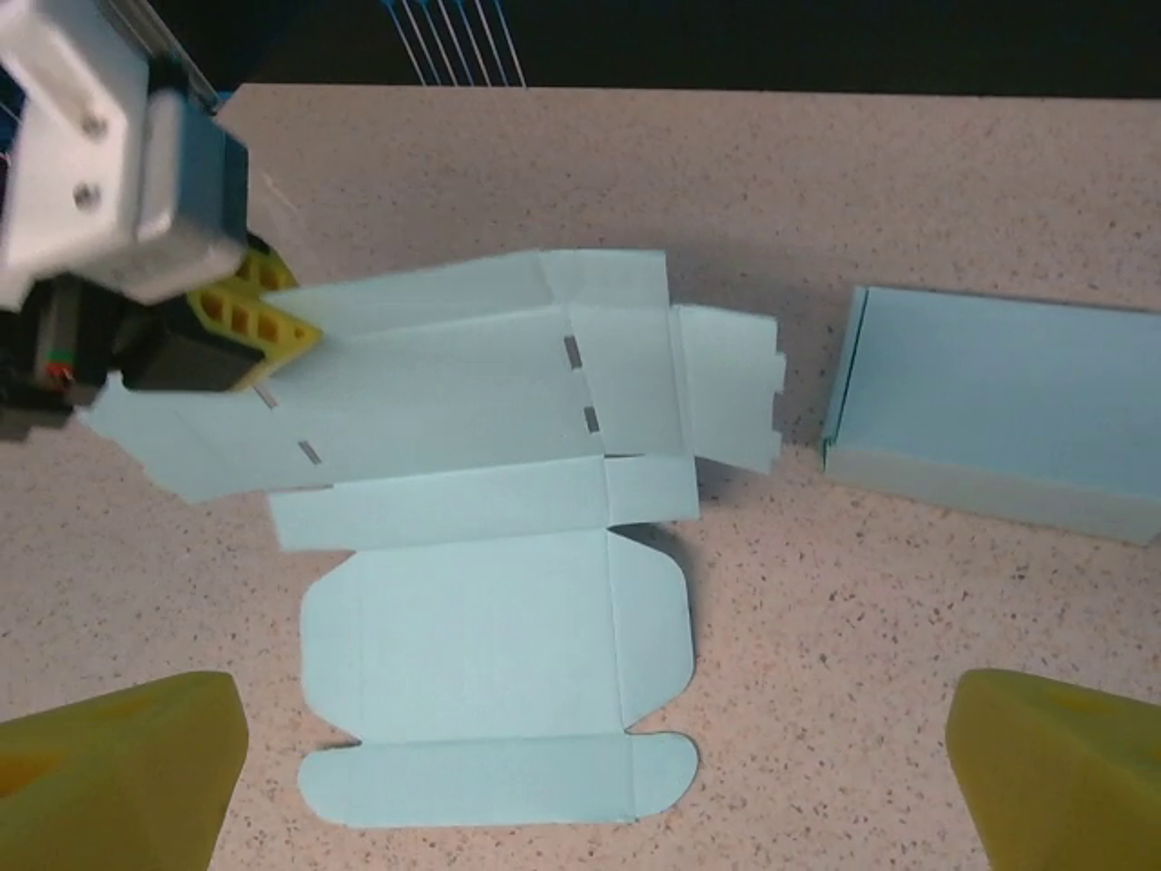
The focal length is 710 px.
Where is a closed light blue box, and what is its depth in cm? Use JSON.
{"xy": [998, 409], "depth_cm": 33.8}
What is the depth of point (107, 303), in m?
0.213
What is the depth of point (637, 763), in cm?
34.1
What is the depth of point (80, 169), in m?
0.175
